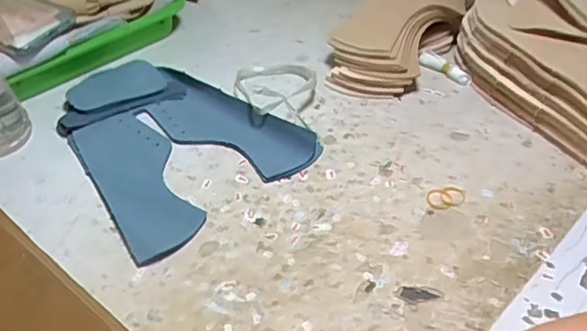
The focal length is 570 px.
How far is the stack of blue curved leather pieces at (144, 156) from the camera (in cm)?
53.5
